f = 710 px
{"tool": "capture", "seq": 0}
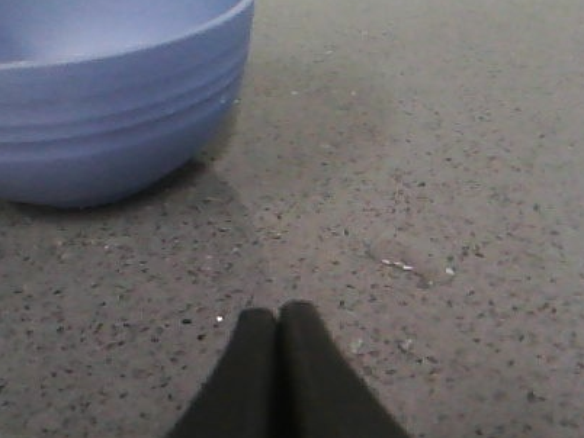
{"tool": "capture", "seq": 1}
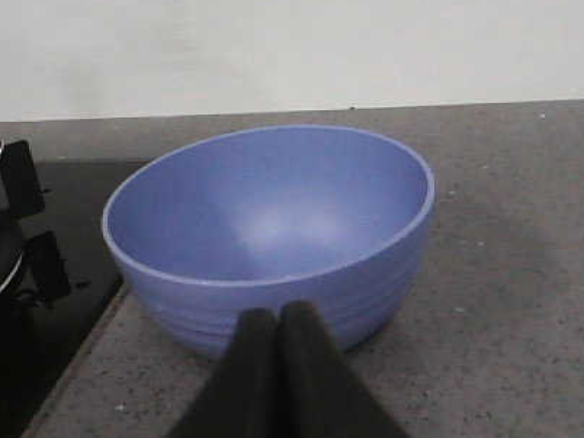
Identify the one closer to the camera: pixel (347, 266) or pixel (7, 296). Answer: pixel (347, 266)
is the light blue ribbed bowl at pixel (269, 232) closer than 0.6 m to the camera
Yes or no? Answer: yes
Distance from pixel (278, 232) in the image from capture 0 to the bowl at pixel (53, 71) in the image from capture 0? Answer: about 0.097 m
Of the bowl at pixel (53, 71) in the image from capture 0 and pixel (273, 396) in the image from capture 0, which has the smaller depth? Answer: pixel (273, 396) in the image from capture 0
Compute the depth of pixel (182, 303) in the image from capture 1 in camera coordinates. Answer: about 0.264 m
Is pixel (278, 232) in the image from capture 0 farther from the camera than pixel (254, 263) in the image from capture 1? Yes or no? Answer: no
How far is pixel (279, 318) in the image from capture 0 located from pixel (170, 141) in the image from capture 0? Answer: about 0.147 m
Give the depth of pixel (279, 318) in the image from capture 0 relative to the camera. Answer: about 0.109 m
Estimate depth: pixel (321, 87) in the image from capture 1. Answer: about 0.597 m
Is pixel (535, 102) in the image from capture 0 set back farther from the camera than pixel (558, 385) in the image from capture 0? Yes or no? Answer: yes
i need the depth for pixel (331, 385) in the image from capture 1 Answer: about 0.088 m
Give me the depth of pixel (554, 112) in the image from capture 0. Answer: about 0.338 m
